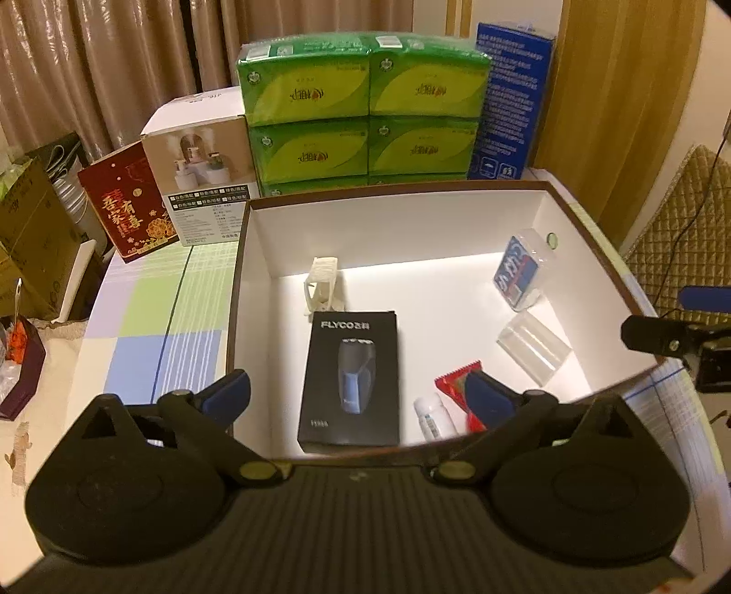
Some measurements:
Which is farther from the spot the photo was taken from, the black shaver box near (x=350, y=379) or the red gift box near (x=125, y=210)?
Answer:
the red gift box
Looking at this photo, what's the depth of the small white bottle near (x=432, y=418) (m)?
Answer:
0.294 m
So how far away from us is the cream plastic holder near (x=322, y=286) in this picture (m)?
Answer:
0.326 m
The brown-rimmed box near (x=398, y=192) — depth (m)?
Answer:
0.341 m
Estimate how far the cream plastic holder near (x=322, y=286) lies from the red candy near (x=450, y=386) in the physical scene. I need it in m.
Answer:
0.158 m
